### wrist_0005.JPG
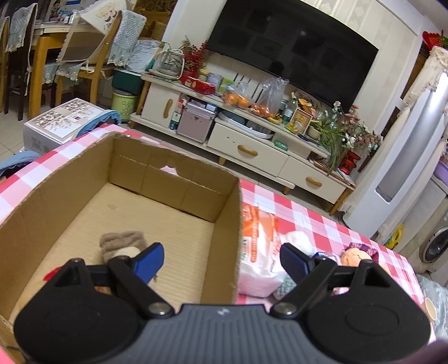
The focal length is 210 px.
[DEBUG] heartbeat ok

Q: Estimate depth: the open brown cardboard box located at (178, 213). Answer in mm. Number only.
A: 350
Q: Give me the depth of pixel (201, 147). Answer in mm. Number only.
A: 1465
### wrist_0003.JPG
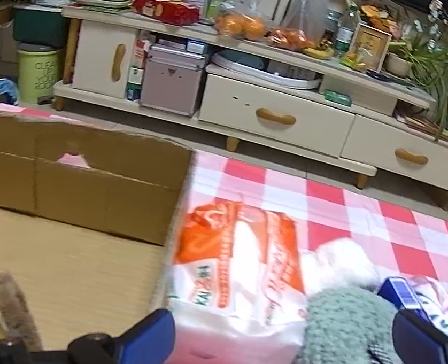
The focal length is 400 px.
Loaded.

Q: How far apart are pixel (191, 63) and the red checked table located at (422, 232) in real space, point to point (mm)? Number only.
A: 1076
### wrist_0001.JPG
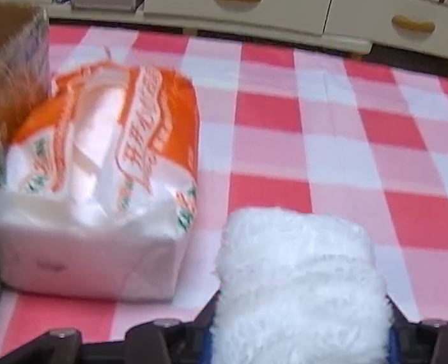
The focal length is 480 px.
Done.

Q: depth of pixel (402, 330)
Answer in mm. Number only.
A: 102
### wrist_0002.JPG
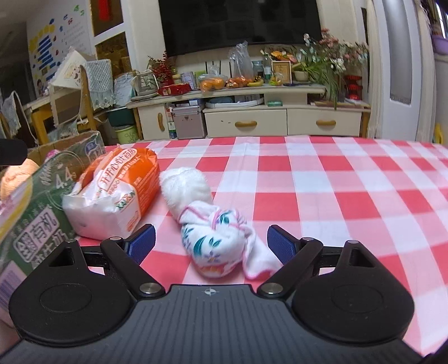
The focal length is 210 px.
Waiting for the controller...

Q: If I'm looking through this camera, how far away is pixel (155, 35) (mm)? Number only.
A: 1405
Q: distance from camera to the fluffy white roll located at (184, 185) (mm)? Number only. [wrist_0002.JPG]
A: 206
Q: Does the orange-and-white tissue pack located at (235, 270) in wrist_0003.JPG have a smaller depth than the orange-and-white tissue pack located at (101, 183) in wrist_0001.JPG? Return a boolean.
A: False
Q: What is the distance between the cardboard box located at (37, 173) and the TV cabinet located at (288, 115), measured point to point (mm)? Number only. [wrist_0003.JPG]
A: 1162
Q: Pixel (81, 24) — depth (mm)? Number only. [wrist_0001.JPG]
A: 1404
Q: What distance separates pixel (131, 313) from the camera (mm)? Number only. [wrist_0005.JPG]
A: 51
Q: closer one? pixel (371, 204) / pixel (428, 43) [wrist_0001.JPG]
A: pixel (371, 204)
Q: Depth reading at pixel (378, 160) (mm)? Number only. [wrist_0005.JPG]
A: 1289
